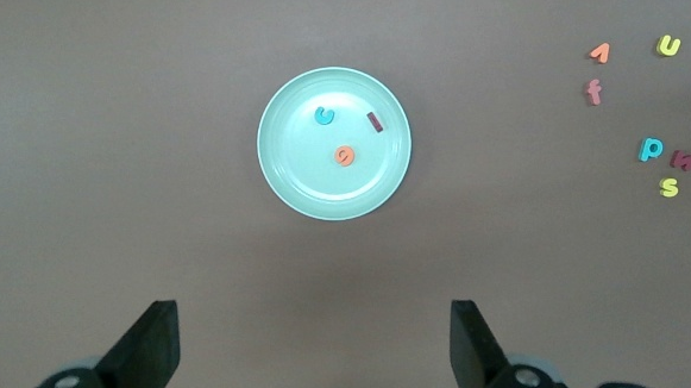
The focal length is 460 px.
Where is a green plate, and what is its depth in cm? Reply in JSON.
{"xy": [319, 116], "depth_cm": 60.6}
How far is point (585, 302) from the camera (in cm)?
62.2
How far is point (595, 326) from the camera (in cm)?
62.3
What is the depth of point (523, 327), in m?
0.625
